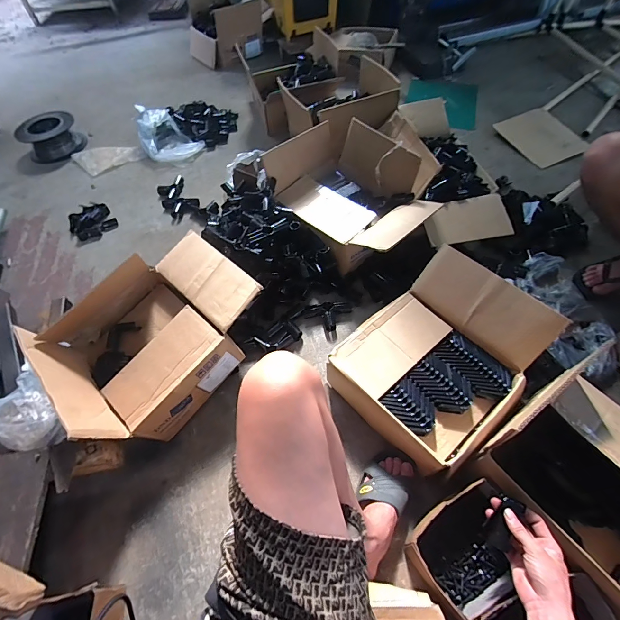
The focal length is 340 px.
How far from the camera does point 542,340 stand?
69.4cm

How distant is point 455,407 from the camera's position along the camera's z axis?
2.331ft

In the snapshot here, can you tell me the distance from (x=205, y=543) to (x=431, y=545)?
1.464 ft

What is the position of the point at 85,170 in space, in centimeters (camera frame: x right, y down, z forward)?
(-92.6, -57.3, 140.5)

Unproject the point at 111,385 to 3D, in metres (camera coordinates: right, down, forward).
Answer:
(-0.444, 0.169, 0.761)

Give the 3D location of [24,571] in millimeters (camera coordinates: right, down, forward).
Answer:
(-450, 413, 539)

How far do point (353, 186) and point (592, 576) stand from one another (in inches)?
41.26

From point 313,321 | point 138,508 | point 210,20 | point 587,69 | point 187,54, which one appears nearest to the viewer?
point 138,508

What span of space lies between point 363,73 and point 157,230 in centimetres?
94.5

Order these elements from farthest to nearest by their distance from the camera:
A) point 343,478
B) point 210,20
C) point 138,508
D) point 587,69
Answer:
point 210,20 → point 587,69 → point 138,508 → point 343,478

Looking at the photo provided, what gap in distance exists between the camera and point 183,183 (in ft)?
4.350

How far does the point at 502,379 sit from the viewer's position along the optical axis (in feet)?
2.398

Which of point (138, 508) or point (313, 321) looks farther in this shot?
point (313, 321)

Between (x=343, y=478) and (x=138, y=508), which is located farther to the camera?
(x=138, y=508)

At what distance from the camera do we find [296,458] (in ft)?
1.373

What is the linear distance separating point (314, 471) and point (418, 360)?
41.6 centimetres

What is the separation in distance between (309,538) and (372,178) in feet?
3.217

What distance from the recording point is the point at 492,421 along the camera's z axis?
687mm

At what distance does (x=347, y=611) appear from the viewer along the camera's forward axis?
41.9 centimetres

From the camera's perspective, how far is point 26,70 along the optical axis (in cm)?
192.5

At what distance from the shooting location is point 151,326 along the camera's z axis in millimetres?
868

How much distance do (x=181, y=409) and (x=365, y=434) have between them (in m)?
0.420

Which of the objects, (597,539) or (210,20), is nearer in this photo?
(597,539)
